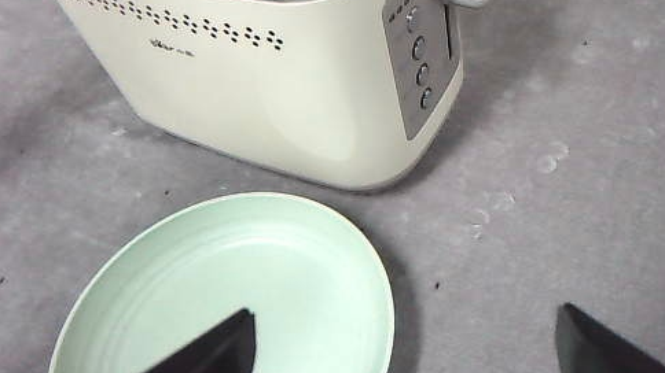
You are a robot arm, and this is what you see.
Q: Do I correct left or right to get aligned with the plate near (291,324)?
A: Left.
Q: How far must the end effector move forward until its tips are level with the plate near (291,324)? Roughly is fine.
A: 215 millimeters.
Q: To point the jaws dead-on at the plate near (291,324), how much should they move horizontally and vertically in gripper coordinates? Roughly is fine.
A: 69 millimeters left, then 147 millimeters down.
